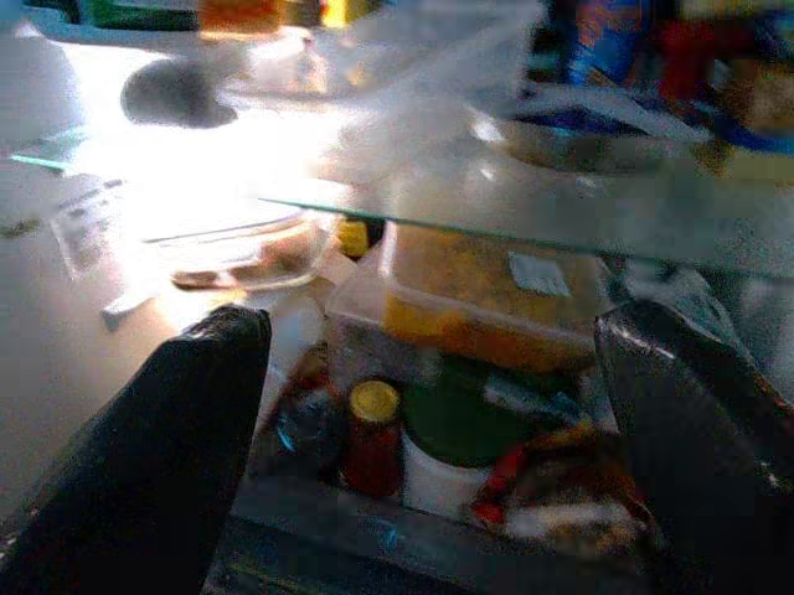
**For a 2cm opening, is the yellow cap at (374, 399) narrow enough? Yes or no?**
No

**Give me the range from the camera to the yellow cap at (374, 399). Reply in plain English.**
As far as I can tell, the yellow cap at (374, 399) is 36.4cm from the camera.

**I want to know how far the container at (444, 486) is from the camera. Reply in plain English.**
In this image, the depth of the container at (444, 486) is roughly 36.3cm.

